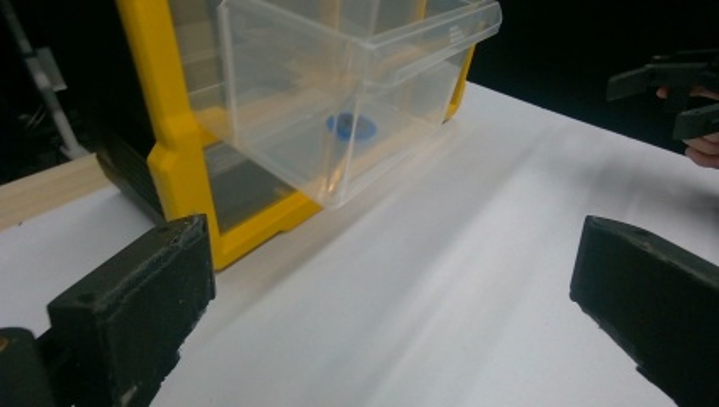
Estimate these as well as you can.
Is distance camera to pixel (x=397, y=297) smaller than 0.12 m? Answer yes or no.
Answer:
no
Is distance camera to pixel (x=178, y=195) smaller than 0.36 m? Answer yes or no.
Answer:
yes
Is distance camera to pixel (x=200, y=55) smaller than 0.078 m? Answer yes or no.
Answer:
no
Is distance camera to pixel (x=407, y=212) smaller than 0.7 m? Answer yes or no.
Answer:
yes
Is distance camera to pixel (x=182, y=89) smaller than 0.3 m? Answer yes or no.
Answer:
yes
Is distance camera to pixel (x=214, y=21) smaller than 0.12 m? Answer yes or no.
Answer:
no
